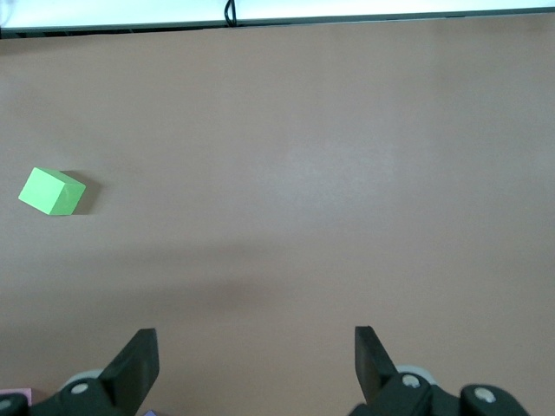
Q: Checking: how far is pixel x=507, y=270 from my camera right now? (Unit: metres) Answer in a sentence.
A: The depth of pixel x=507, y=270 is 0.626 metres.
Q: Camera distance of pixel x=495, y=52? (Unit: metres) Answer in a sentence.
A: The scene depth at pixel x=495, y=52 is 0.624 metres.
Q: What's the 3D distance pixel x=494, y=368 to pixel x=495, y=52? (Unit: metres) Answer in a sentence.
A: As the crow flies, pixel x=494, y=368 to pixel x=495, y=52 is 0.596 metres.
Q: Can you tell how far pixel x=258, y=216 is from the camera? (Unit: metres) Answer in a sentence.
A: Measured from the camera, pixel x=258, y=216 is 0.622 metres away.
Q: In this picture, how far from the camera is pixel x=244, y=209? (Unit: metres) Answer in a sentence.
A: The distance between the lens and pixel x=244, y=209 is 0.621 metres.
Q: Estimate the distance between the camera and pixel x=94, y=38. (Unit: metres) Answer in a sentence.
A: Seen from the camera, pixel x=94, y=38 lies at a depth of 0.618 metres.
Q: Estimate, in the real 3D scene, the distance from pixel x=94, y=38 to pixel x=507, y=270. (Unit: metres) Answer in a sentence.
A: The vector from pixel x=94, y=38 to pixel x=507, y=270 has a length of 0.888 metres.
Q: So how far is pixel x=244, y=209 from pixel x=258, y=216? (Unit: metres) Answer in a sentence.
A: The distance separating pixel x=244, y=209 and pixel x=258, y=216 is roughly 0.030 metres.
